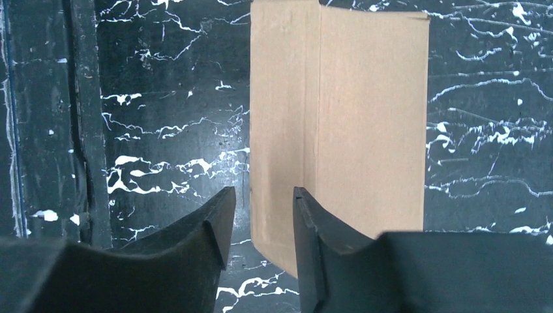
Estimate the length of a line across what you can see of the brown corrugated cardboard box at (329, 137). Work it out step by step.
True size ≈ 13.5 cm
Edge pixels: (250, 137), (424, 139)
Apparent size = √((424 − 250)² + (139 − 137)²) = 174 px
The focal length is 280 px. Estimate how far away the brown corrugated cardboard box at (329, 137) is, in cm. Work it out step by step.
Distance = focal length × true size / apparent size = 280 × 13.5 / 174 = 21.7 cm
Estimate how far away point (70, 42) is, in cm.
29.7
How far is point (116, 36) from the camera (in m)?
0.290
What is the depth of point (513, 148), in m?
0.265
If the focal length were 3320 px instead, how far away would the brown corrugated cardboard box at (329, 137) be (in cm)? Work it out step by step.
Distance = focal length × true size / apparent size = 3320 × 13.5 / 174 = 257.6 cm
